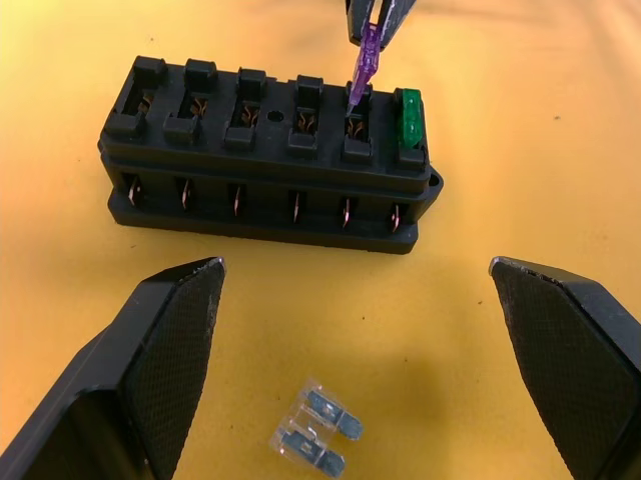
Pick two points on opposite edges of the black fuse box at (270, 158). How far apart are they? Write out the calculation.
True size ≈ 5.1 cm
Endpoints: (262, 238), (279, 81)
Size in the image = √((279 - 262)² + (238 - 81)²) = 158 px
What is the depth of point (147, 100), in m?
0.121
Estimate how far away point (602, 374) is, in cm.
6.3
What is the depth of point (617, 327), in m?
0.064
